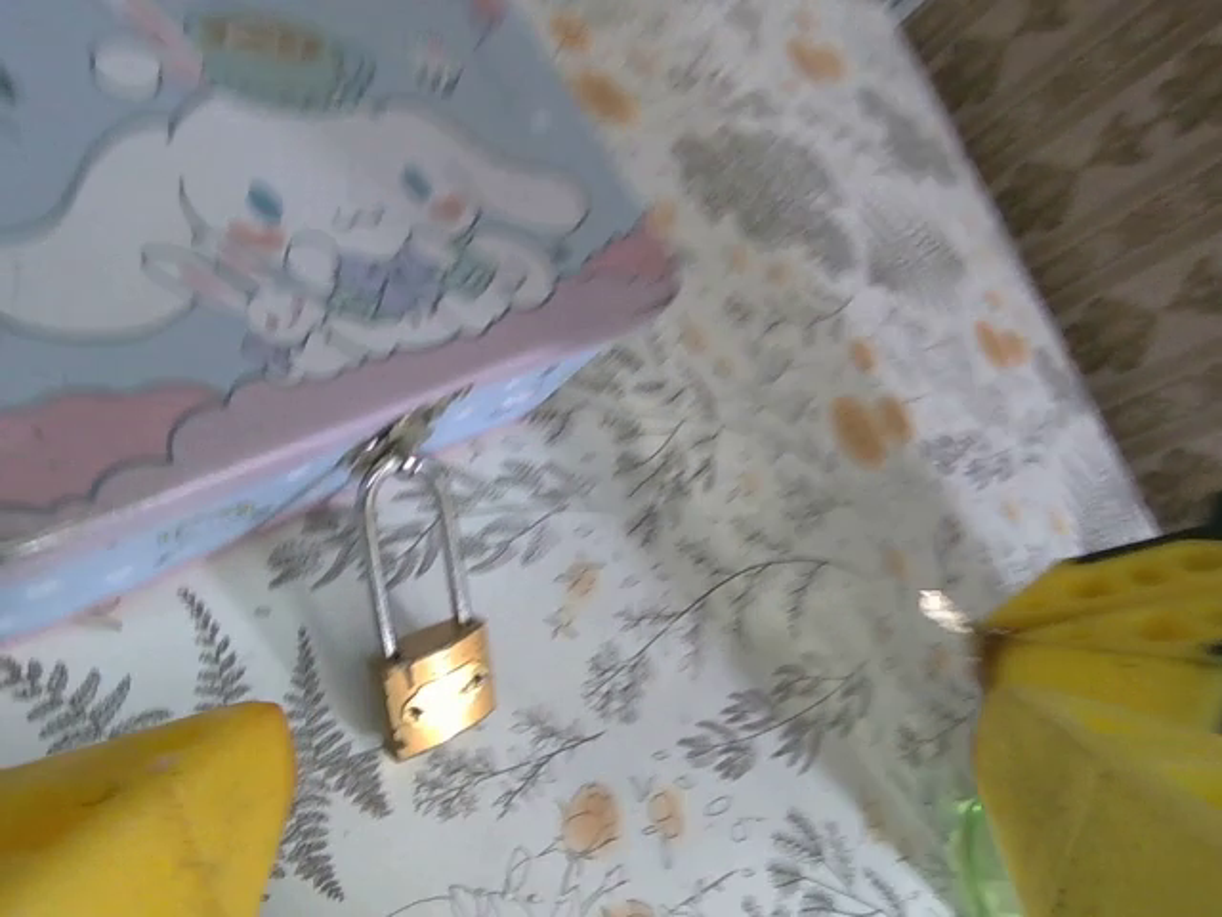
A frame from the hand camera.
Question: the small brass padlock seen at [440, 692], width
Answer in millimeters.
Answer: 23 mm

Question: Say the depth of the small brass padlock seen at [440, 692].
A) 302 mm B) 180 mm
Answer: B)

